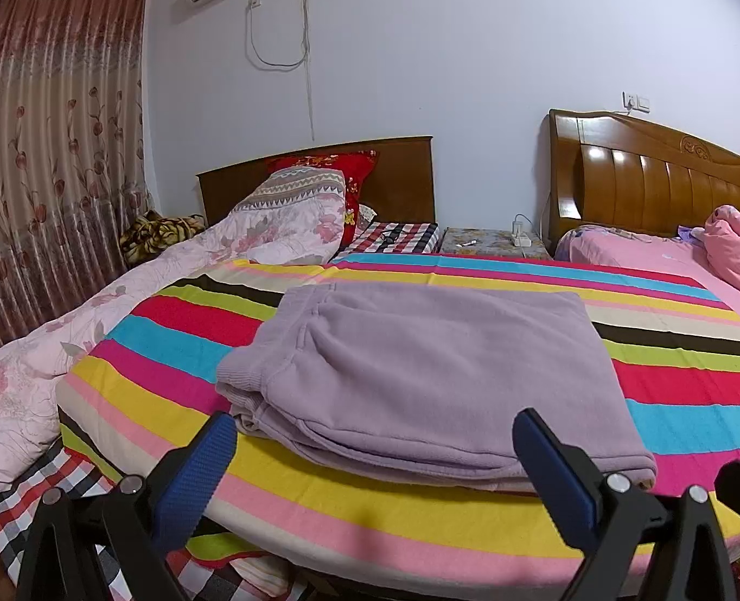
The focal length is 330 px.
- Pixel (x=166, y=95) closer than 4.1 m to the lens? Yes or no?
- Yes
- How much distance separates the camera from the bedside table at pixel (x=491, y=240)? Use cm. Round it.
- 148 cm
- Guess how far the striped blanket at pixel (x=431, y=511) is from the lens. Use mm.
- 177 mm
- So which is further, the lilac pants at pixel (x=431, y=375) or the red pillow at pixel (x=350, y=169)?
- The red pillow
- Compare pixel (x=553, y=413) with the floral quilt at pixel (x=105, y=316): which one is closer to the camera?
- Pixel (x=553, y=413)
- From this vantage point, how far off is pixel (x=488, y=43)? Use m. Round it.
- 1.24 m
